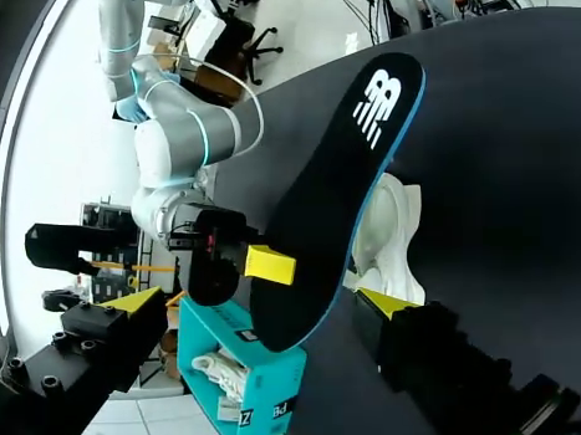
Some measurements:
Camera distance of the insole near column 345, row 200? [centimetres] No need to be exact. 18 centimetres
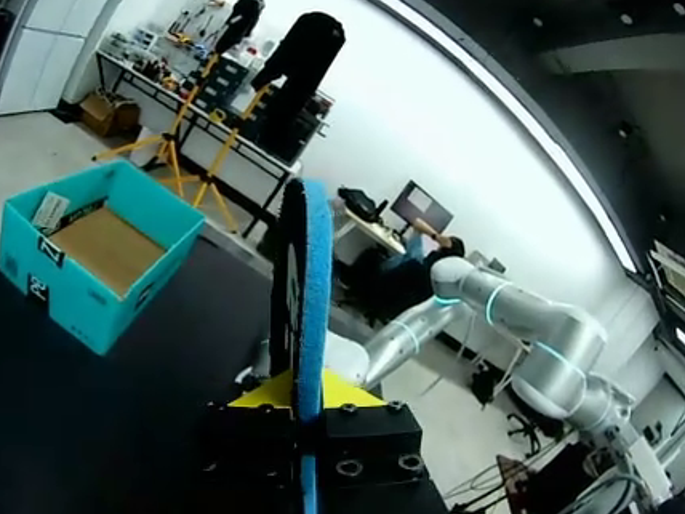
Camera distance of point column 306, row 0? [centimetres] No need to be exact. 251 centimetres
